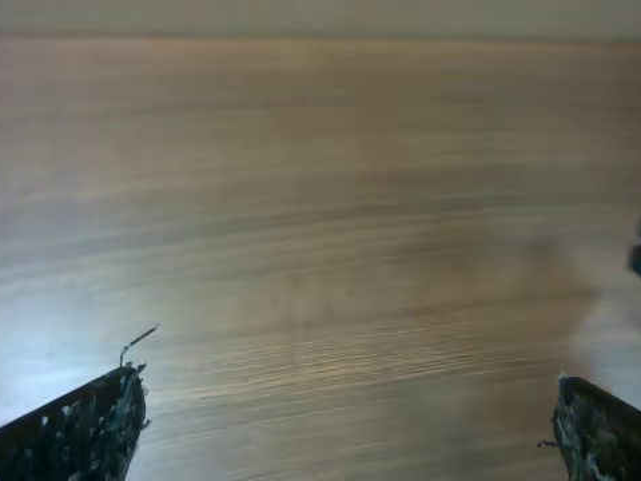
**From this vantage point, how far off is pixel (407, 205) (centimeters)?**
42.9 centimeters

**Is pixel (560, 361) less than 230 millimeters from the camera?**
No

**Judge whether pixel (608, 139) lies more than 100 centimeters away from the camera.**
No

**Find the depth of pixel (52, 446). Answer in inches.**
2.8 inches

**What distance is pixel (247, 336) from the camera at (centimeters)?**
37.0 centimeters

